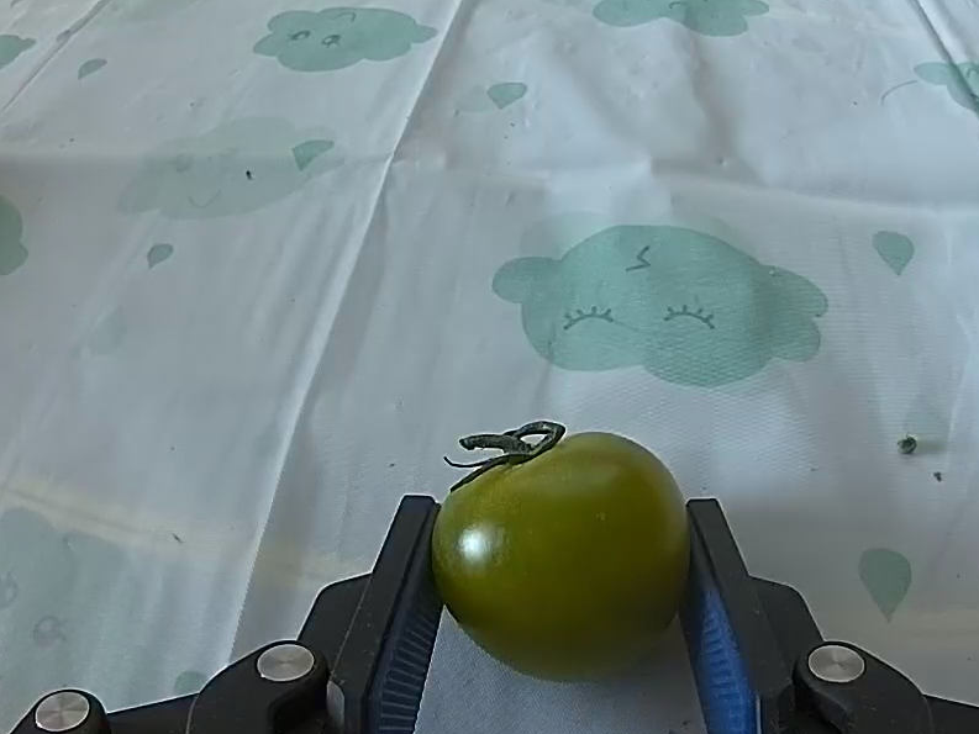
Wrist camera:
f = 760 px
| breadth of the green tomato at column 562, row 552 | 3 cm |
